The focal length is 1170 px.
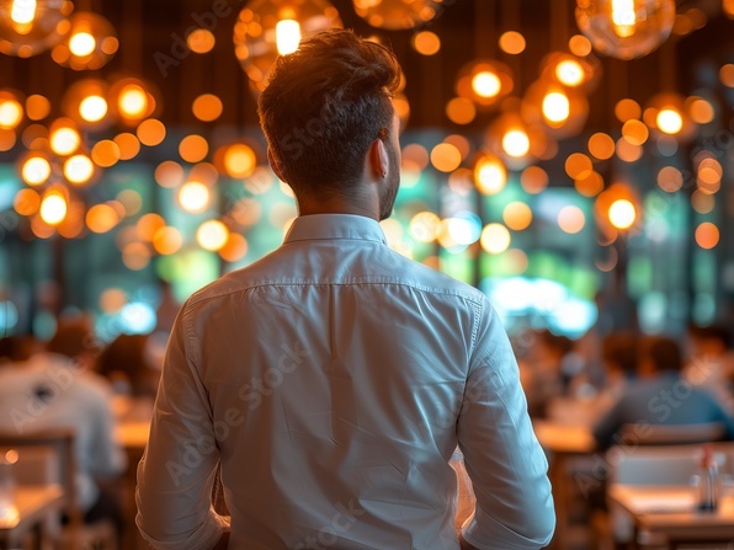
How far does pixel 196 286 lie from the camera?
645 inches

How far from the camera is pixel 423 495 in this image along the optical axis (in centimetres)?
176

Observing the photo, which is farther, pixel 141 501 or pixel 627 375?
pixel 627 375

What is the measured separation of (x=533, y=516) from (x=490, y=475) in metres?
0.09

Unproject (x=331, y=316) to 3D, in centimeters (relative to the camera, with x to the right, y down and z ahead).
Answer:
(-5, 6, 175)

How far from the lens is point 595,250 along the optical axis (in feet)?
54.7

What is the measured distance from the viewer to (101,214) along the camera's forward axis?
14004mm

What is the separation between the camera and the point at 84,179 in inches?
278

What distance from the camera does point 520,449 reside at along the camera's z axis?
173 centimetres

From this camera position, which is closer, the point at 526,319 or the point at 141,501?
the point at 141,501

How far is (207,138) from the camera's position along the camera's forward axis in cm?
1486

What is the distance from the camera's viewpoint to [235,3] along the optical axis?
12154 mm

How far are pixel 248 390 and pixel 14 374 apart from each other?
4632 millimetres

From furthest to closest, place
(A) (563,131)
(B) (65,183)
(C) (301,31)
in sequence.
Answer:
(B) (65,183), (A) (563,131), (C) (301,31)

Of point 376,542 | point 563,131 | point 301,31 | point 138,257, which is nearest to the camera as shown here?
point 376,542

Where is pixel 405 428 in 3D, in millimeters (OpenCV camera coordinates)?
(58, 230, 1741)

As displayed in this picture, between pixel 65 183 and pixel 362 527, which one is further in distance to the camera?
pixel 65 183

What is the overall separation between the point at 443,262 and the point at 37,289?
5.65m

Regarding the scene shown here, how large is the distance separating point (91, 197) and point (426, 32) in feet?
22.8

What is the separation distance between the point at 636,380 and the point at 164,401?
483 cm

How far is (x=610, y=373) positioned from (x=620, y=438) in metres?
1.76

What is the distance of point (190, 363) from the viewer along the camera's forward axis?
1.77m

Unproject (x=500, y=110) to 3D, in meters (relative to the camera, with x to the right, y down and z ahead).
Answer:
(1.57, -1.93, 13.69)
